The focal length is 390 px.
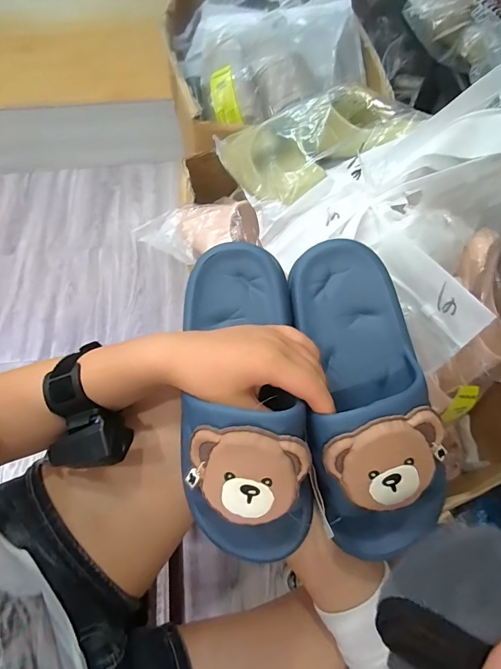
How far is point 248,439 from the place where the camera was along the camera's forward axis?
255mm

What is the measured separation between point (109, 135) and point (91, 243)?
2.170 ft

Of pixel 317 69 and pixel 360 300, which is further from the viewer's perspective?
pixel 317 69

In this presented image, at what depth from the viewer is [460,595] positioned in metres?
0.18

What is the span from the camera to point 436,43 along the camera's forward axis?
24.22 inches

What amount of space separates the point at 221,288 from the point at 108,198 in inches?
51.22

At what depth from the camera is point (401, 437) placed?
26.0 cm

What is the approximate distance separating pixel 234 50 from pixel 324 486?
2.725 feet

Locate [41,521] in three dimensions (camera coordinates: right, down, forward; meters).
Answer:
(-0.196, 0.176, 0.364)

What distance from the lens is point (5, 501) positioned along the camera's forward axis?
400 millimetres

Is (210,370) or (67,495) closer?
(210,370)

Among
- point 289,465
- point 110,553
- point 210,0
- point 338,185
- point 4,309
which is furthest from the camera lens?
point 4,309

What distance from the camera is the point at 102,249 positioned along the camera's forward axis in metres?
1.32

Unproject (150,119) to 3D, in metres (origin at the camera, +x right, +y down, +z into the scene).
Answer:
(-0.440, -0.945, 1.703)

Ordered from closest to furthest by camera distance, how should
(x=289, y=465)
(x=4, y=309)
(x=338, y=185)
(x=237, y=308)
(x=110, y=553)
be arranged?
(x=289, y=465), (x=237, y=308), (x=110, y=553), (x=338, y=185), (x=4, y=309)

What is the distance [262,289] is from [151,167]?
138.0 centimetres

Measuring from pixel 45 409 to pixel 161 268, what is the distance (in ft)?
3.30

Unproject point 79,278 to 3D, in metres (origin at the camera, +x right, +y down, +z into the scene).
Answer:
(-0.562, -0.186, 1.276)

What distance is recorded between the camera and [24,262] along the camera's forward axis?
129.5 cm

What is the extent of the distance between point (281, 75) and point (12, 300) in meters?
1.07

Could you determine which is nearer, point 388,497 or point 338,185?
point 388,497

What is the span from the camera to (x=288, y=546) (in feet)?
1.02

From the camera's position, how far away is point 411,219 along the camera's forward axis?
39.6cm
